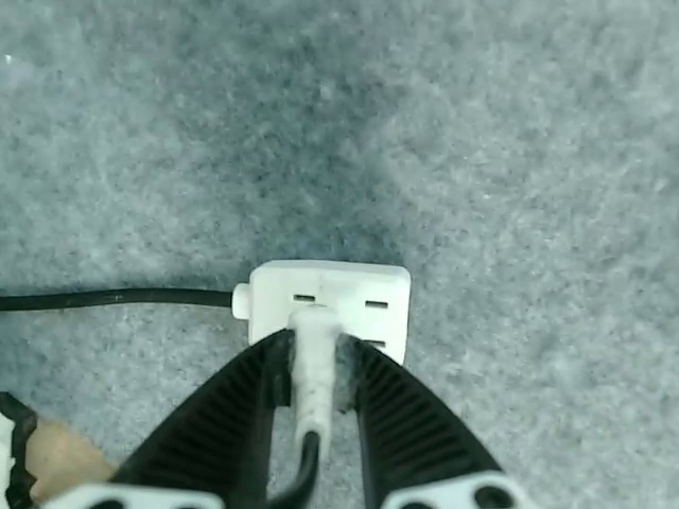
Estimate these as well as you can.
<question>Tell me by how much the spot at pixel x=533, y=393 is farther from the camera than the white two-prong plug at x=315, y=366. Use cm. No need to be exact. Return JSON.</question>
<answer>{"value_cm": 5}</answer>
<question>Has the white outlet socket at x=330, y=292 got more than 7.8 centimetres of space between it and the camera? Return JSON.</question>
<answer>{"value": true}</answer>
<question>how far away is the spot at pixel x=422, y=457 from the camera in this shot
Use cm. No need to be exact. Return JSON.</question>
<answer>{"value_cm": 9}</answer>
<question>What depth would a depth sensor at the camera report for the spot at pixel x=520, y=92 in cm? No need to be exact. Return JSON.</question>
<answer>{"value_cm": 15}</answer>
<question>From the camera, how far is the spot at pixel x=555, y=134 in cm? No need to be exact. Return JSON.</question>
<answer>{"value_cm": 15}</answer>
